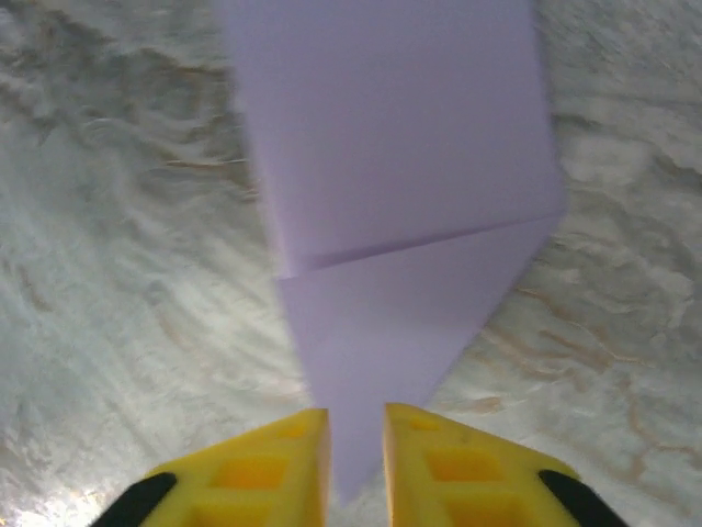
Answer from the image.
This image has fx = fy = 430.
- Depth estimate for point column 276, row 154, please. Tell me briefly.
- Point column 276, row 154 has a depth from the camera of 6.8 in.
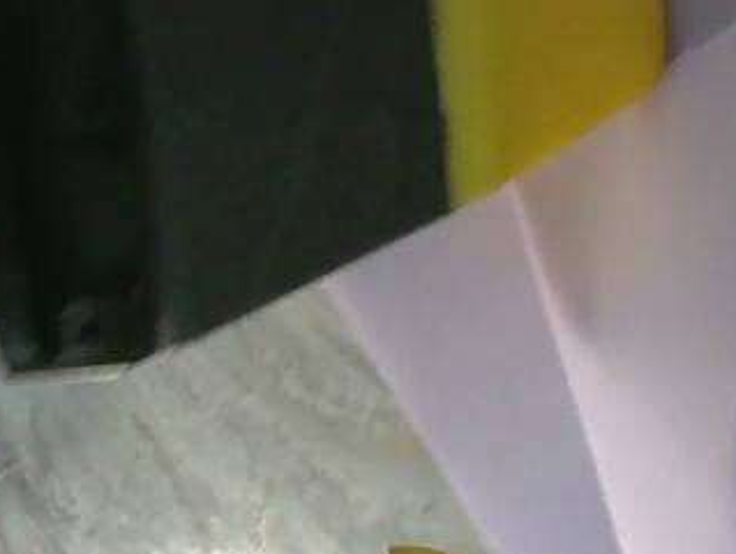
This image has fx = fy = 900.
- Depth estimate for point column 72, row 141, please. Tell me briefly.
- Point column 72, row 141 has a depth from the camera of 3.9 in.
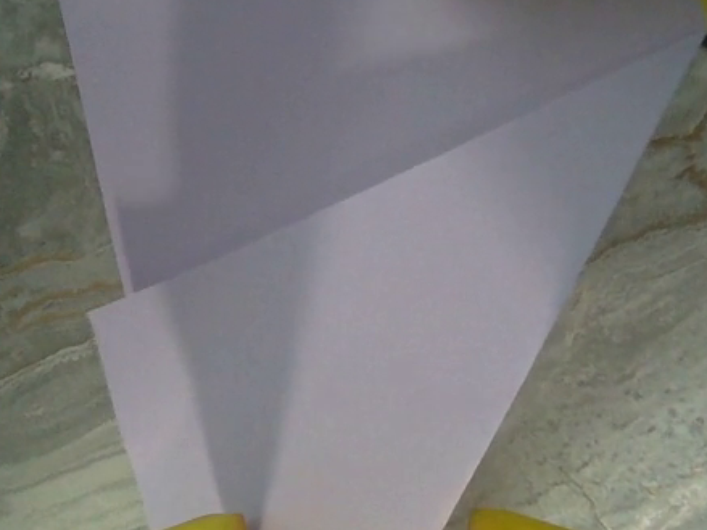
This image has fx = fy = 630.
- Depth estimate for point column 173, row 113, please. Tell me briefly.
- Point column 173, row 113 has a depth from the camera of 4.9 in.
